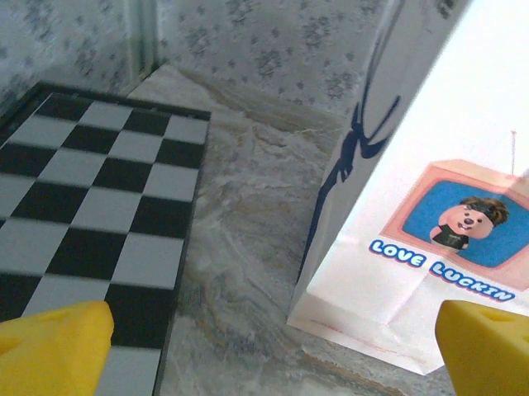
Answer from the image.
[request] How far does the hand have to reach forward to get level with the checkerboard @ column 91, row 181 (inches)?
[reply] 6.7 inches.
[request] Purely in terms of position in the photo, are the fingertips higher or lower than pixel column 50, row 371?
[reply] Higher.
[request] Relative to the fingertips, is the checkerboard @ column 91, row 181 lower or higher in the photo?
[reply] Higher.
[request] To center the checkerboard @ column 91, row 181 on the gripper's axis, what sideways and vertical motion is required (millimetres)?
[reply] 146 millimetres left / 28 millimetres down.
